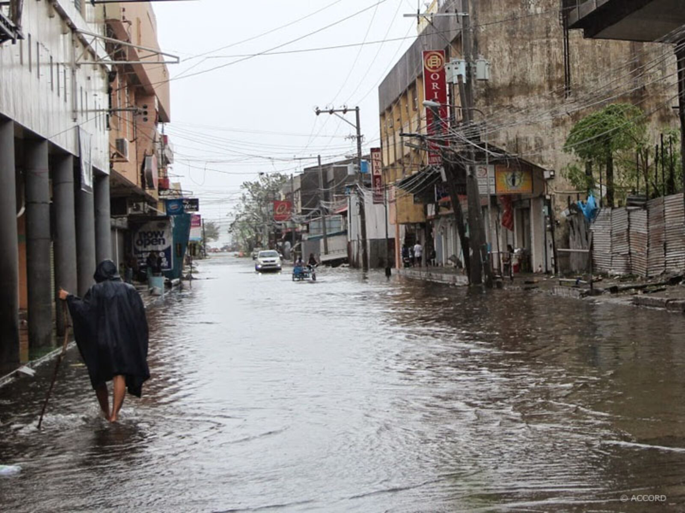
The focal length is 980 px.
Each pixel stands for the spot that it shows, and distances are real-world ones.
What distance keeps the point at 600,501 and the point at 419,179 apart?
4662 cm

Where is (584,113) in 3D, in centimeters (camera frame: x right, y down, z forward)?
(1055, -627, 4272)

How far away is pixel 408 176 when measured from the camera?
181 feet

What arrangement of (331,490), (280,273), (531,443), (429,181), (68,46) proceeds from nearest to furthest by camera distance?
(331,490), (531,443), (68,46), (429,181), (280,273)

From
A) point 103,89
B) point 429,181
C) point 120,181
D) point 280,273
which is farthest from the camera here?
point 280,273

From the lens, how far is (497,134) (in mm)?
42719

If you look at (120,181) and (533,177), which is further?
(533,177)

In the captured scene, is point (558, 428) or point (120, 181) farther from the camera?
point (120, 181)

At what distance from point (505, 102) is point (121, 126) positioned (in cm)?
1688

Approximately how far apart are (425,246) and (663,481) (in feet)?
197

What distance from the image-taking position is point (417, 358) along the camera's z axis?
1431cm

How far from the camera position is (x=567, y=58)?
1656 inches

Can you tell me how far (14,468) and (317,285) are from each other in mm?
36196

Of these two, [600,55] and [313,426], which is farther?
[600,55]

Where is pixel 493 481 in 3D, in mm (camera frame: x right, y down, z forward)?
(1015, 1513, 6582)

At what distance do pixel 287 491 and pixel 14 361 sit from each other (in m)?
9.49

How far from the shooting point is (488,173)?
37844mm

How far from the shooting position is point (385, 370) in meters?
13.0

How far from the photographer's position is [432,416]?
30.7 ft

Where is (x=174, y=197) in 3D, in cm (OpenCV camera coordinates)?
(-1079, -378, 6284)

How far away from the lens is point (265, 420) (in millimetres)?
9469

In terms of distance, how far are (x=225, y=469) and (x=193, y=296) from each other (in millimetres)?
30058

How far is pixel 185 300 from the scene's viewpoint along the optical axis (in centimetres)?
3428
